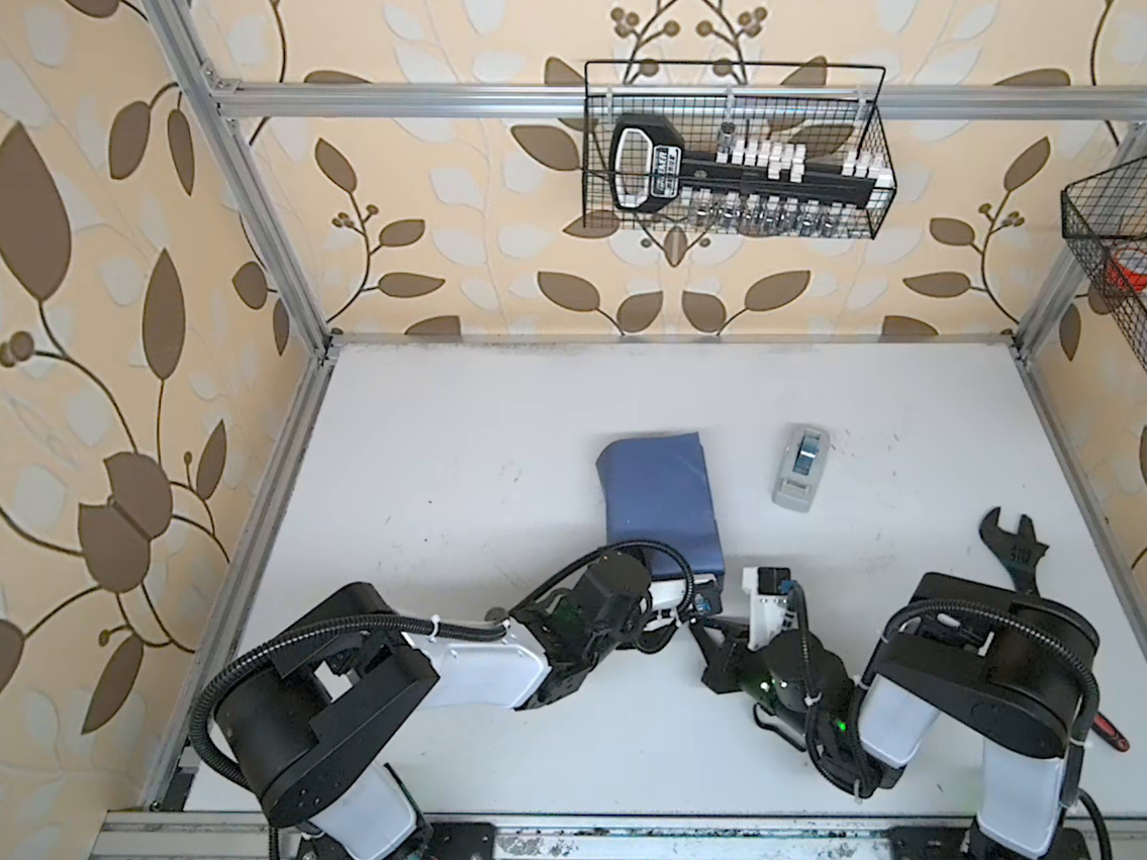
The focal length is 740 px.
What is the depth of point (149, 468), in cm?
86.7
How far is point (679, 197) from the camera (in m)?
0.888
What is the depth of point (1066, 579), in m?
0.952
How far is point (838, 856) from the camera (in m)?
0.762
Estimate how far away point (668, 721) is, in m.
0.850
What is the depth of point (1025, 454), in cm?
109.4
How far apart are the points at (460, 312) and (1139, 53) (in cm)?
99.3
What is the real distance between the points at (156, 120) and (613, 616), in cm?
76.7
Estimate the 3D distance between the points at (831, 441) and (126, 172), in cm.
94.2
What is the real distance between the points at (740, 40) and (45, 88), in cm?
72.0
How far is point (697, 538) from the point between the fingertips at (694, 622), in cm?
10.2
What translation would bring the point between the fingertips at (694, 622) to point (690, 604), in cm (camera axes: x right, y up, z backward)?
-1.6, 5.5, 13.3
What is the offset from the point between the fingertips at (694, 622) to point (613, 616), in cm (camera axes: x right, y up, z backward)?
-9.5, 5.9, 19.6
